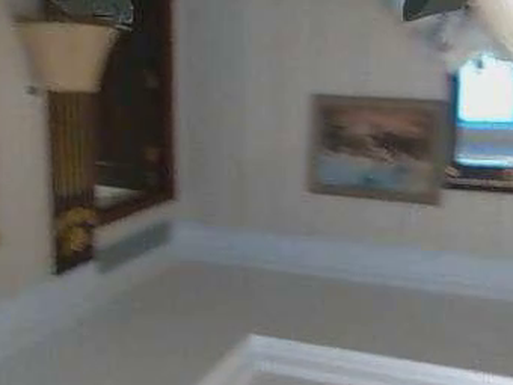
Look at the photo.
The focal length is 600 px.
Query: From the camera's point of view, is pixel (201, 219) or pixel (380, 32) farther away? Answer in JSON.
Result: {"value": "pixel (201, 219)"}
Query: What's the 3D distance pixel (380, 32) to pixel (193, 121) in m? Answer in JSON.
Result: {"value_m": 1.39}
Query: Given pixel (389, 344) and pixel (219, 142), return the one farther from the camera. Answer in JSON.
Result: {"value": "pixel (219, 142)"}
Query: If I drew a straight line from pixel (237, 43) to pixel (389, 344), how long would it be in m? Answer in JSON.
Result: {"value_m": 2.07}
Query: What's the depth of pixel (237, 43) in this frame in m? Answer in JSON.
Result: {"value_m": 3.78}
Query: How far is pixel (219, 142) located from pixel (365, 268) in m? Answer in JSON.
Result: {"value_m": 1.25}
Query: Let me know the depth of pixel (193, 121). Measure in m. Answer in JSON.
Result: {"value_m": 4.02}
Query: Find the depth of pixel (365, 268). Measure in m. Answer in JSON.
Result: {"value_m": 3.71}
